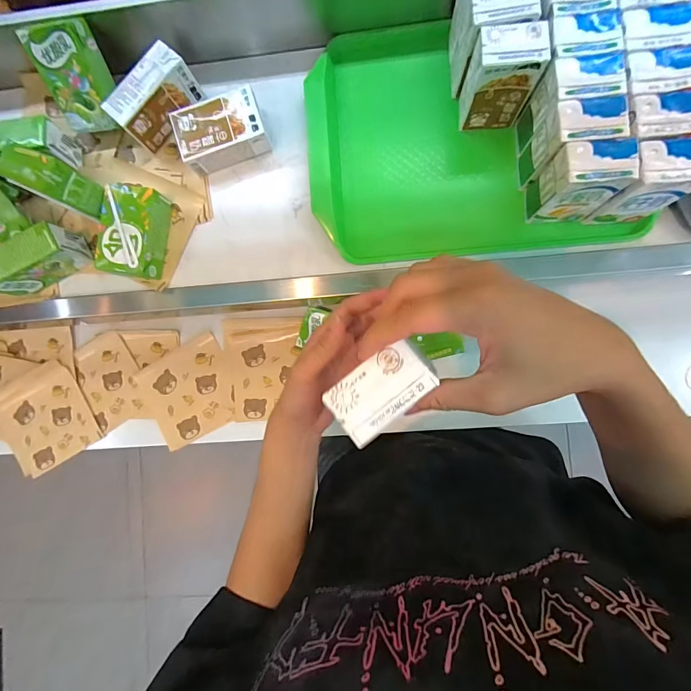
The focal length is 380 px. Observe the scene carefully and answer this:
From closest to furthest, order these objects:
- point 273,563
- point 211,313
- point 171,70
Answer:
1. point 273,563
2. point 171,70
3. point 211,313

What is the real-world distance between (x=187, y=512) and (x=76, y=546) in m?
0.41

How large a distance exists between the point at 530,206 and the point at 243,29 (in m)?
0.46

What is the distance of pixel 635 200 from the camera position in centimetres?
39.6

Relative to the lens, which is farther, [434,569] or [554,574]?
[434,569]

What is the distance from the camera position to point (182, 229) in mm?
504

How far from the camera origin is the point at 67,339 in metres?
0.63

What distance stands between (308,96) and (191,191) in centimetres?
19.3

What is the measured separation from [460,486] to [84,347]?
63.0cm

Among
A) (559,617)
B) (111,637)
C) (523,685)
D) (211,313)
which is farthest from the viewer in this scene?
(111,637)

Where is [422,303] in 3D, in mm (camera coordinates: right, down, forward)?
(41, -22, 203)

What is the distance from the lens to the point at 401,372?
229mm

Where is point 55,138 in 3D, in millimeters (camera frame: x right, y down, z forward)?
(-370, -264, 482)

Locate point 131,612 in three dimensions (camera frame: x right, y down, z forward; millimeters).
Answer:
(-805, 1006, 1426)

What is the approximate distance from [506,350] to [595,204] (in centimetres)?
33.1

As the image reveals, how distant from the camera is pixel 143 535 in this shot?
1.46m

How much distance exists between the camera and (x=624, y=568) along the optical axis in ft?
0.74

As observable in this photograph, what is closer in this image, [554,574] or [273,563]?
[554,574]

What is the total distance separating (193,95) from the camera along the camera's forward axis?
0.49 meters

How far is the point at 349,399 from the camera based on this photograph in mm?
235

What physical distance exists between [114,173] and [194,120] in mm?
145

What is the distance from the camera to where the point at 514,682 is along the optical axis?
183mm

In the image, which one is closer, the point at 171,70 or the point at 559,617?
the point at 559,617
